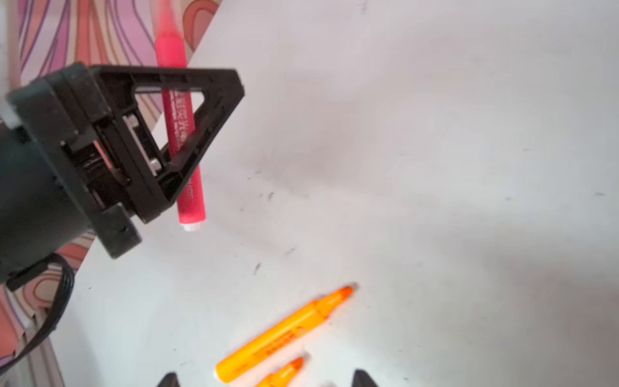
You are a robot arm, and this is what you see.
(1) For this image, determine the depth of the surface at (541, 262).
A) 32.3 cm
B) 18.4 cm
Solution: B)
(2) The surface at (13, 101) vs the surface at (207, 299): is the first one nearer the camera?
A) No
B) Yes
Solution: B)
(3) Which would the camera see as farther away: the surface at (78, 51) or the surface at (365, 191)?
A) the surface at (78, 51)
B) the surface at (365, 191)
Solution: A)
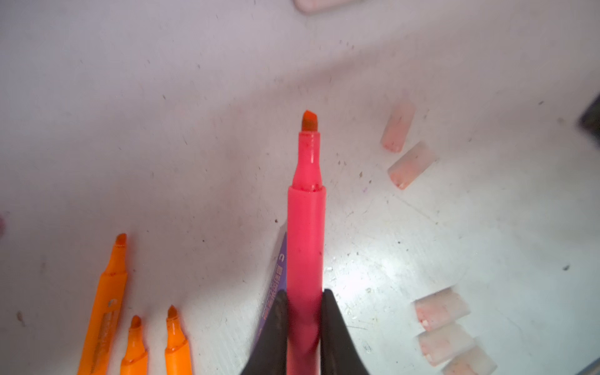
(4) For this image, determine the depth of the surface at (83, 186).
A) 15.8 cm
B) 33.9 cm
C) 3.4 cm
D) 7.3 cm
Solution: A)
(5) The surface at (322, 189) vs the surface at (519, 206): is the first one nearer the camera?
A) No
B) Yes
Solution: B)
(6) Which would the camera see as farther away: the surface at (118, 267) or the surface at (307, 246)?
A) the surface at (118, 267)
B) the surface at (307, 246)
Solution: A)
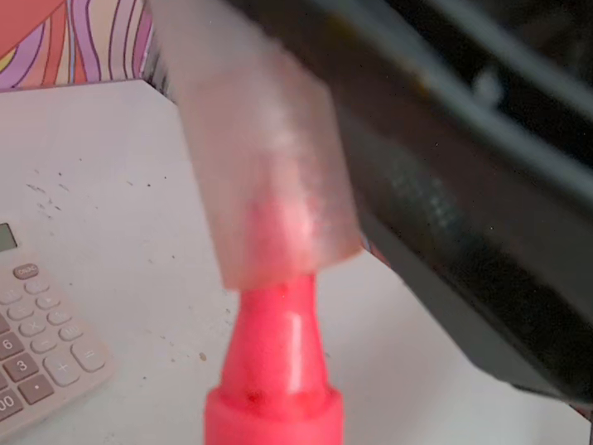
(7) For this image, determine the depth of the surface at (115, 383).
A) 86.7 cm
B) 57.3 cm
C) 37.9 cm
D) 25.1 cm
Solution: C)
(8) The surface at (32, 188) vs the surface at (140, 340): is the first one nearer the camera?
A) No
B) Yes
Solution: A)
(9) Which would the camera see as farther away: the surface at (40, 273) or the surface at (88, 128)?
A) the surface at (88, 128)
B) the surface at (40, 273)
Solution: A)
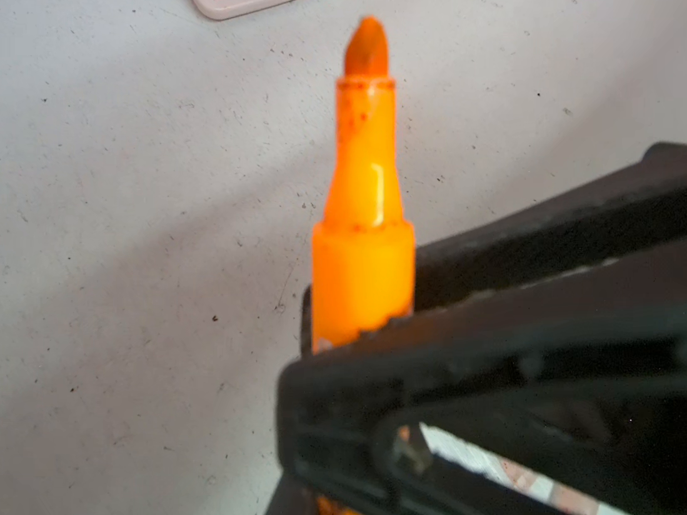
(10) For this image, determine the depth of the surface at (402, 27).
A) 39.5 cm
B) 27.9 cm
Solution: B)
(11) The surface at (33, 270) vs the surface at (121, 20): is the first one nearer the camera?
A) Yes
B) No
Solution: A)
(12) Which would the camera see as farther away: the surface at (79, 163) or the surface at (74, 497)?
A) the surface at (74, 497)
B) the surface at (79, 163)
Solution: B)
